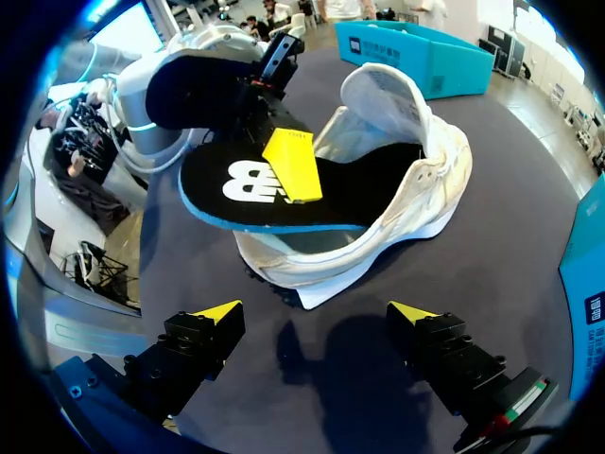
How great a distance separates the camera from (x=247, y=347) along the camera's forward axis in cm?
18.1

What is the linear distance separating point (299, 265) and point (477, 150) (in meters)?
0.342

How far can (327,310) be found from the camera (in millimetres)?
186

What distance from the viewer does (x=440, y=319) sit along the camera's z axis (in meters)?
0.069

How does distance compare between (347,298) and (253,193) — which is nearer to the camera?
(253,193)

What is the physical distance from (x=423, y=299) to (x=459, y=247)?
2.99 inches

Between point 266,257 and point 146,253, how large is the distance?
0.323 metres

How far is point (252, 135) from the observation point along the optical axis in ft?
0.384

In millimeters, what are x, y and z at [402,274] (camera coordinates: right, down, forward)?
(88, 43, 186)

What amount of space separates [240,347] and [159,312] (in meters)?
0.160

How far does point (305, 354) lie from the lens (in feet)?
0.559

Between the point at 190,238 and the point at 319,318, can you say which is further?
the point at 190,238

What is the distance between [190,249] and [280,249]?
21.3cm

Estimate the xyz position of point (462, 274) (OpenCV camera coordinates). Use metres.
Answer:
(0.160, 0.046, 0.170)

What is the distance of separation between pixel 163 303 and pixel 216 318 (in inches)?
9.46

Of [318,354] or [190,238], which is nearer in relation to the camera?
[318,354]

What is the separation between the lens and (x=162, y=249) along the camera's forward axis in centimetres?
26.2

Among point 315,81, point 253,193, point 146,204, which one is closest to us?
point 253,193

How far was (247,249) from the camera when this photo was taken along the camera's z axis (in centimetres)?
11.5

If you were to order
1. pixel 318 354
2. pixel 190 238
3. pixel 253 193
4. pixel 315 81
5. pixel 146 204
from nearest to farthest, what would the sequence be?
1. pixel 253 193
2. pixel 318 354
3. pixel 190 238
4. pixel 146 204
5. pixel 315 81

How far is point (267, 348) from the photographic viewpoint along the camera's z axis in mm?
178

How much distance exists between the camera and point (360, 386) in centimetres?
14.7

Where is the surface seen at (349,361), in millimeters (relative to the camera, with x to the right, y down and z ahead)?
(32, 124, 160)
